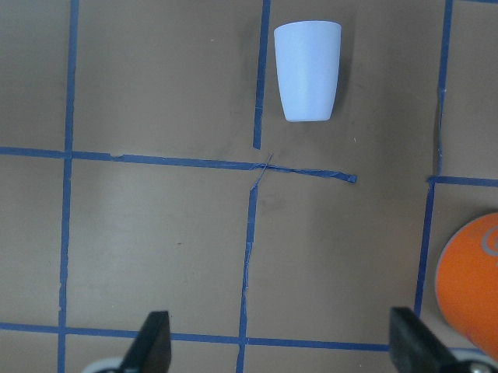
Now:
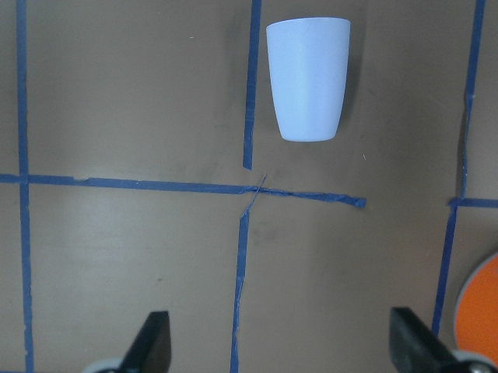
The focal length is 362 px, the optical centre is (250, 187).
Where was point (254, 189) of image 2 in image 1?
[262, 166]
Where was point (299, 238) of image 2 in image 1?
[300, 209]
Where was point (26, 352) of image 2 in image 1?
[60, 308]
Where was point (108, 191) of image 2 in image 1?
[139, 166]
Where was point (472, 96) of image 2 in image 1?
[444, 90]
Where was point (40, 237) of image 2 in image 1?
[78, 205]
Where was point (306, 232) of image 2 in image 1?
[306, 204]
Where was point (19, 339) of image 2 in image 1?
[54, 297]
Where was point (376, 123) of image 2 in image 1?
[364, 112]
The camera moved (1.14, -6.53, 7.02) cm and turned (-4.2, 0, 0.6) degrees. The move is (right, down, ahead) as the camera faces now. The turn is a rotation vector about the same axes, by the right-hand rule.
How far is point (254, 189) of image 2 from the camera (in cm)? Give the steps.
Match in image 1: (262, 166)
Lens distortion: small
Corrected for the turn = (262, 166) rotated by (4.2, 0, -0.6) degrees = (262, 139)
Disparity in y = 139 - 189 = -50 px
Pixels from centre = 139 - 187 = -48 px
Depth = (focal length * move down - pixels from centre * move ahead) / disparity = (362 * (-6.53) - (-48) * 7.02) / (-50) = (-2363.86 - (-336.96)) / (-50) = -2026.9 / (-50) = 40.5 cm
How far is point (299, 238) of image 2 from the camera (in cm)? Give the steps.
Match in image 1: (300, 209)
Lens distortion: small
Corrected for the turn = (300, 209) rotated by (4.2, 0, -0.6) degrees = (300, 182)
Disparity in y = 182 - 238 = -56 px
Pixels from centre = 182 - 187 = -5 px
Depth = (focal length * move down - pixels from centre * move ahead) / disparity = (362 * (-6.53) - (-5) * 7.02) / (-56) = (-2363.86 - (-35.1)) / (-56) = -2328.76 / (-56) = 41.6 cm
